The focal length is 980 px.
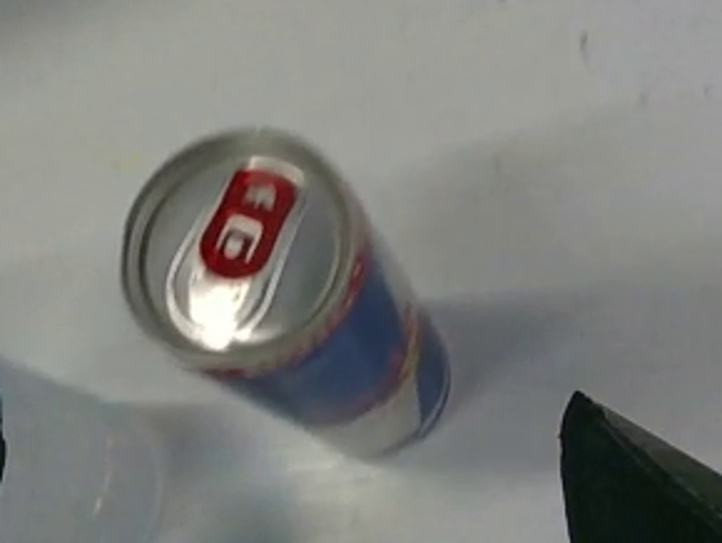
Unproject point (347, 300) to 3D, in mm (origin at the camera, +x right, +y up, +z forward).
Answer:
(-3, -6, 195)

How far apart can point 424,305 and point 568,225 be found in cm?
5.4

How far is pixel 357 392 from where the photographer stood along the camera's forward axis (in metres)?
0.233

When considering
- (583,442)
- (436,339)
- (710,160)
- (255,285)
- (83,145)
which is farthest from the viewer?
(83,145)

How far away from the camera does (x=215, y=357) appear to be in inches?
7.69

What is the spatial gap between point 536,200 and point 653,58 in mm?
63

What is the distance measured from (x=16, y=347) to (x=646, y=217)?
22.8cm

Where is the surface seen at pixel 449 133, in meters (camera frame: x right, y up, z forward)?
(0.030, 0.048, 0.344)

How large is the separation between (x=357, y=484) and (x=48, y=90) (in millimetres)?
204

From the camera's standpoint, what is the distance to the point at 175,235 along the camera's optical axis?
20.4 cm

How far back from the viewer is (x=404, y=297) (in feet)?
0.791

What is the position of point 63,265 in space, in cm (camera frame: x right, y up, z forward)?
(-11.2, 0.2, 36.5)

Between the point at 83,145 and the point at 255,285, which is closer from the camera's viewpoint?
the point at 255,285

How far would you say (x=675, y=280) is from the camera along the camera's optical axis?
0.311 metres

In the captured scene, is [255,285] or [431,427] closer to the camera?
[255,285]

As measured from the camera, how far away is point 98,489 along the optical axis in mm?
294

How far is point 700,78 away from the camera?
1.081 feet

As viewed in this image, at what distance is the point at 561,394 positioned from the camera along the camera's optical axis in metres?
0.308

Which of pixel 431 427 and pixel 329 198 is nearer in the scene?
pixel 329 198

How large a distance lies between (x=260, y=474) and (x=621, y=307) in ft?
0.421

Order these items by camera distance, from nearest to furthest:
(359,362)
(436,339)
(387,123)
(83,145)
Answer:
(359,362) < (436,339) < (387,123) < (83,145)

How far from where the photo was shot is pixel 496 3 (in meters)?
0.356

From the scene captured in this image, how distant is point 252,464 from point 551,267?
11.8cm
